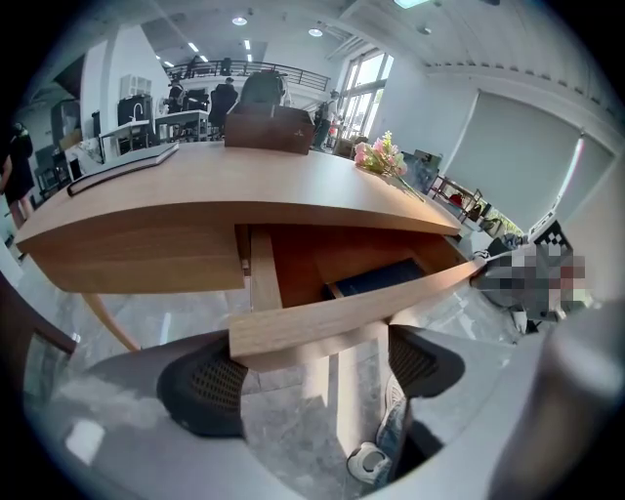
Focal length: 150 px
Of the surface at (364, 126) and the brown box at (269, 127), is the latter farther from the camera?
No
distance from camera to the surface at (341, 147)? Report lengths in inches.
116.6 inches
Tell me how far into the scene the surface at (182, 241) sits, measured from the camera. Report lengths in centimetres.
10.3 centimetres
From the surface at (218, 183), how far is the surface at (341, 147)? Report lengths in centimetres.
383.9 centimetres
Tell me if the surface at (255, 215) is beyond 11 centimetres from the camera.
No
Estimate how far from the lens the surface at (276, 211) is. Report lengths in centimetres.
8.5 centimetres
